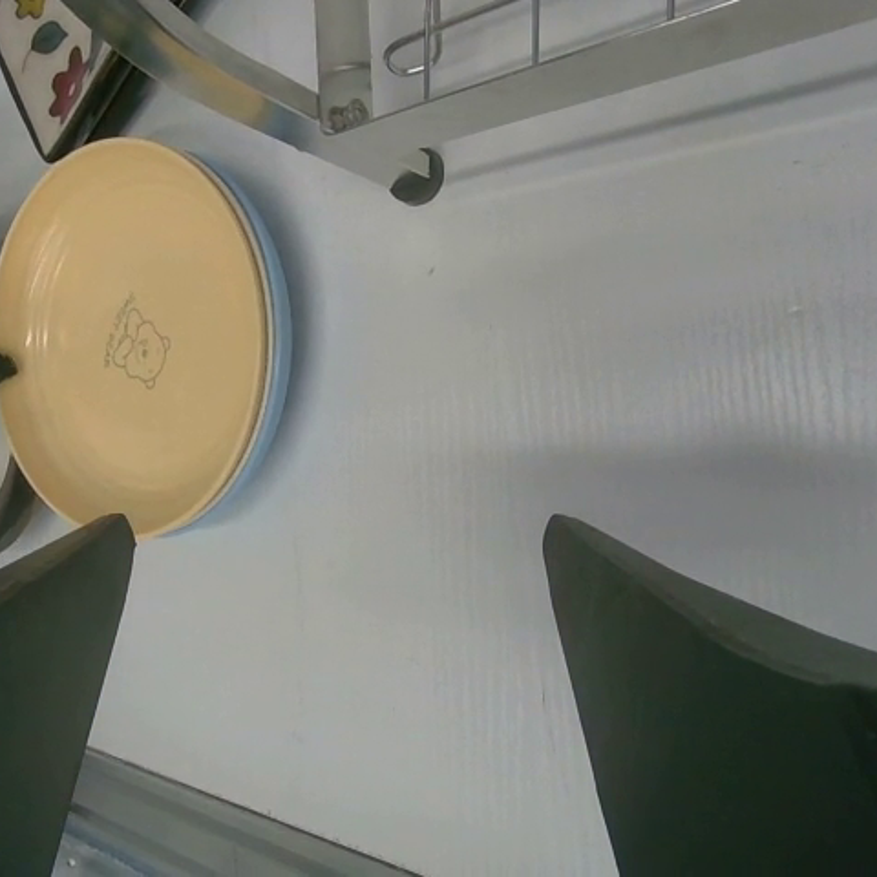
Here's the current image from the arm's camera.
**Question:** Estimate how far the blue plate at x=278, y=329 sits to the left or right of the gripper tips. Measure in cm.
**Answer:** Left: 2.6 cm

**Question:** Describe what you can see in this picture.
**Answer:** Your two dark gripper fingers are above a pale surface, with a yellow plate bearing a bear drawing on top of a stack at the left, and part of a metal wire rack at the top.

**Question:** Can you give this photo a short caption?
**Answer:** A robot gripper hovers over a white surface beside a stack of pastel plates and a metal rack.

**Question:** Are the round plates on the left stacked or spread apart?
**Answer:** stacked together

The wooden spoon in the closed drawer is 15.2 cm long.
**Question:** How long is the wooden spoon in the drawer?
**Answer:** 15.2 cm

